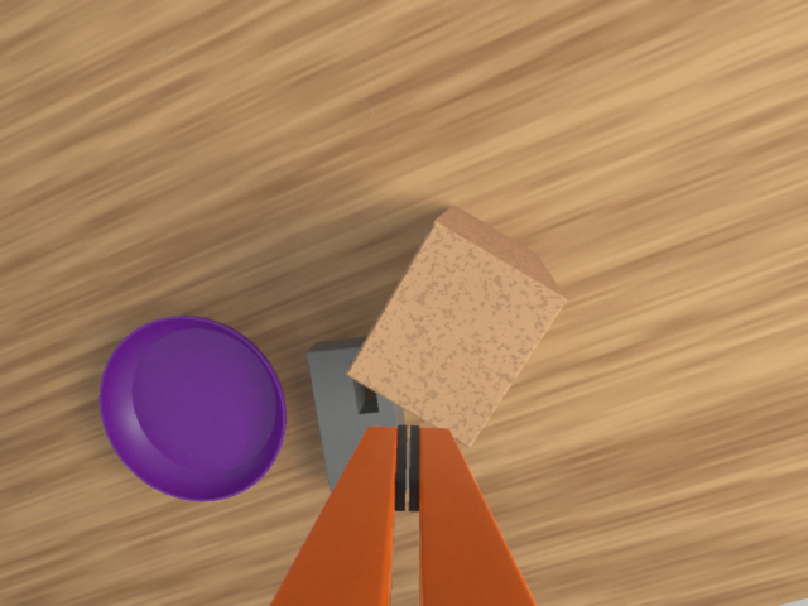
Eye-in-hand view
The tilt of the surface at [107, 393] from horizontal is 70 deg.
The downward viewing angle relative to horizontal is 77 deg.
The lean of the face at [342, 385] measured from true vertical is 90 deg.
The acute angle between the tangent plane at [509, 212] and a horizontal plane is 0 deg.
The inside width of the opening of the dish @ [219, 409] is 0.102 m.
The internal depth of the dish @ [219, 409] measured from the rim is 0.015 m.
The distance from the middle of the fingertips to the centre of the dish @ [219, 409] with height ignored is 0.152 m.
